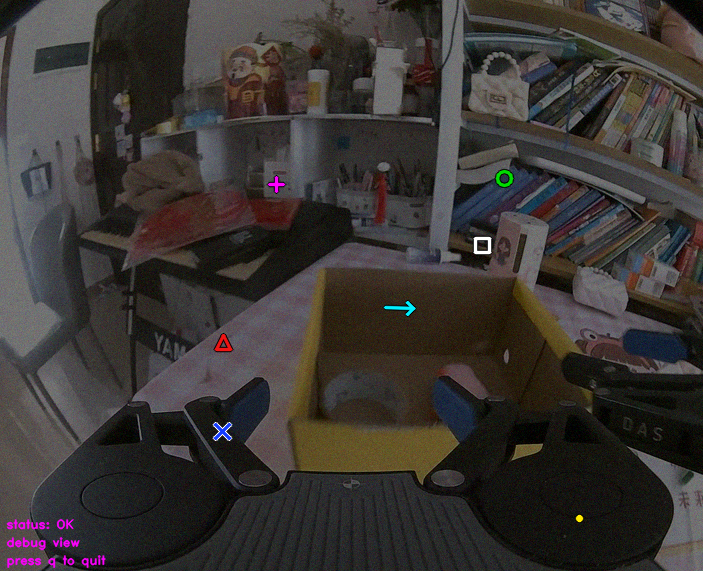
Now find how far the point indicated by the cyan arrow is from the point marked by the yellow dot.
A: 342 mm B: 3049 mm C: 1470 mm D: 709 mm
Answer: A
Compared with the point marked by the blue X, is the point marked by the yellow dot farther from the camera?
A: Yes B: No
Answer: B
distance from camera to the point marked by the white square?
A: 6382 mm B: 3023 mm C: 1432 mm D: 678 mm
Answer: D
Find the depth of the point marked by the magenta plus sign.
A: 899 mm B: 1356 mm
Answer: A
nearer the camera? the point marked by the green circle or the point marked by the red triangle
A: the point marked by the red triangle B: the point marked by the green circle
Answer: A
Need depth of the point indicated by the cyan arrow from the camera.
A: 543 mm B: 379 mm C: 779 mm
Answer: B
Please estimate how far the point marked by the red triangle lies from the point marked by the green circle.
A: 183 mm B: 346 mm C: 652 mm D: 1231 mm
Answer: C
